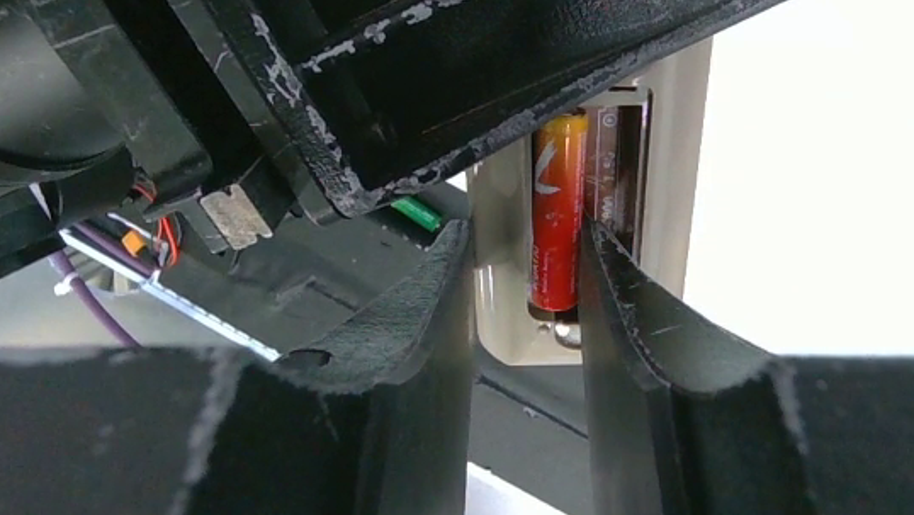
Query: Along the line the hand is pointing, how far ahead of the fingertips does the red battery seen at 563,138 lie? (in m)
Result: 0.005 meters
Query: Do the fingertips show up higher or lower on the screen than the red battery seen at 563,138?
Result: lower
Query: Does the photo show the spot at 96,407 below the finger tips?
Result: yes
